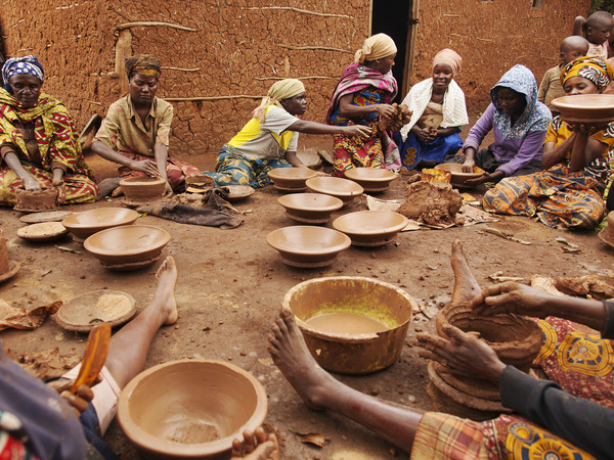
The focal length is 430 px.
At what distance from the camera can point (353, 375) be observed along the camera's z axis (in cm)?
199

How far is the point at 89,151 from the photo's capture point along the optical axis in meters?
5.99

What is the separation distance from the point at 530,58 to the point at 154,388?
32.5 ft

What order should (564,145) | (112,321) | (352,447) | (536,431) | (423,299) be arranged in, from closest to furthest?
(536,431) < (352,447) < (112,321) < (423,299) < (564,145)

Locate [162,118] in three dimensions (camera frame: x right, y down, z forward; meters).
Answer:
(-1.53, -1.19, 4.57)

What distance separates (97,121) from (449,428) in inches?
220

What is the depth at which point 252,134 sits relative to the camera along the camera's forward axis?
4.95 m

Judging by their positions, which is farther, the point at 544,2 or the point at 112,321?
the point at 544,2

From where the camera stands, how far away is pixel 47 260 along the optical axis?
121 inches

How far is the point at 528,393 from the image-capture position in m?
1.34

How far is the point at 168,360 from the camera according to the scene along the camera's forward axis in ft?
6.80

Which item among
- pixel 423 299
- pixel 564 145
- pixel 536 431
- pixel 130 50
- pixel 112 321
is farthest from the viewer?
pixel 130 50

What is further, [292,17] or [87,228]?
[292,17]

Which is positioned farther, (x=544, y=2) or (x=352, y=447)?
(x=544, y=2)

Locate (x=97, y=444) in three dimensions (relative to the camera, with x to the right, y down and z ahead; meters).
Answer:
(-0.62, 0.63, 1.27)

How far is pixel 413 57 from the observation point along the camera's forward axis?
7.53 m

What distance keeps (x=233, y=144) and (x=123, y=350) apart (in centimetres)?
348

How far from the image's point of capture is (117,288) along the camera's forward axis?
2730 mm

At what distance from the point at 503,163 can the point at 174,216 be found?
3771 millimetres

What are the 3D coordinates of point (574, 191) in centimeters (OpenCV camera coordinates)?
(248, -36, 400)

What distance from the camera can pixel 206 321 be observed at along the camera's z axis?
2408 mm

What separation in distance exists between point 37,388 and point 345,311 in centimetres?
169

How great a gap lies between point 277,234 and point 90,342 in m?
1.97
